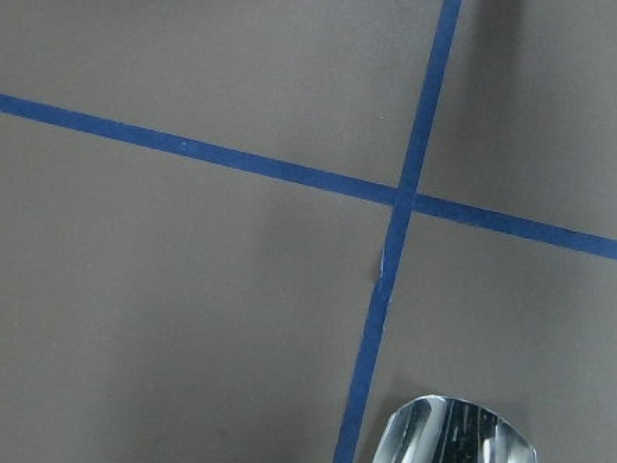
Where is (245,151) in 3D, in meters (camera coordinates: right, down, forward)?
(-0.034, -0.044, 0.350)

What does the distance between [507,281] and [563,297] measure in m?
0.030

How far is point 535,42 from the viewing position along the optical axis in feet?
1.154

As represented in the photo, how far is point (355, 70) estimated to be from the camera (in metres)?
0.354

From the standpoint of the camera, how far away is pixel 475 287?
33.4cm

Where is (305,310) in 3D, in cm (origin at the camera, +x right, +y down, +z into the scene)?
(-0.1, 4.1, 33.7)

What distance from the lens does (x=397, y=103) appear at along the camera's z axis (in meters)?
0.350

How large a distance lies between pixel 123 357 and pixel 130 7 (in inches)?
7.60

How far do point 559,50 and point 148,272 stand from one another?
25.4 cm

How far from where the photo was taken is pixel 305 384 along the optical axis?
1.087 ft

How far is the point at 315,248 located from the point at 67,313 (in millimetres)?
133

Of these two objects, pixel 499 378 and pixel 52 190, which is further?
pixel 52 190

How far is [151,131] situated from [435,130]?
6.09 inches

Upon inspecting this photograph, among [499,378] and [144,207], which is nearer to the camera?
[499,378]

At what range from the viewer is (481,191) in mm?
341

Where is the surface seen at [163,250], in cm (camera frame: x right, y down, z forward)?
(-7.6, 1.0, 34.5)

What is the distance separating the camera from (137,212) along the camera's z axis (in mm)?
348

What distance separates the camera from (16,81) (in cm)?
36.2

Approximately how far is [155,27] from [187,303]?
0.155 meters

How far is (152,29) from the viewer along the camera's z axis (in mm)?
363

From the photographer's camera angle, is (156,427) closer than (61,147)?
Yes
